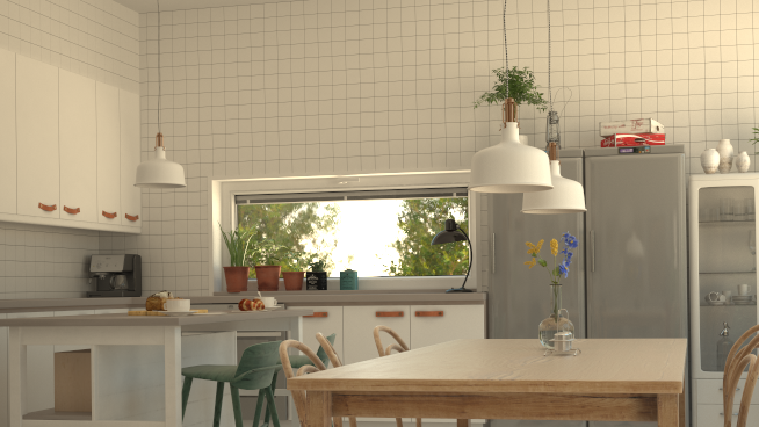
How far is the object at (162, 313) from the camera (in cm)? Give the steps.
Opposite edges: (127, 312), (208, 312)
Real size ≈ 35.2 cm
Size in pixels = 208 - 127 = 81 px
Focal length ≈ 1030 px
Depth = focal length · real size / size in pixels = 1030 · 35.2 / 81 = 447.6 cm
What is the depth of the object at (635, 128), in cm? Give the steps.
Opposite edges: (600, 129), (662, 124)
Real size ≈ 37.5 cm
Size in pixels = √((662 - 600)² + (129 - 124)²) = 62 px
Depth = focal length · real size / size in pixels = 1030 · 37.5 / 62 = 623.0 cm
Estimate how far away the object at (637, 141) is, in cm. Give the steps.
Opposite edges: (601, 141), (665, 138)
Real size ≈ 38.5 cm
Size in pixels = √((665 - 601)² + (141 - 138)²) = 64 px
Depth = focal length · real size / size in pixels = 1030 · 38.5 / 64 = 619.6 cm
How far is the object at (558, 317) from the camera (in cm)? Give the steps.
Opposite edges: (565, 231), (564, 352)
Real size ≈ 39.8 cm
Size in pixels = √((565 - 564)² + (352 - 231)²) = 121 px
Depth = focal length · real size / size in pixels = 1030 · 39.8 / 121 = 338.8 cm
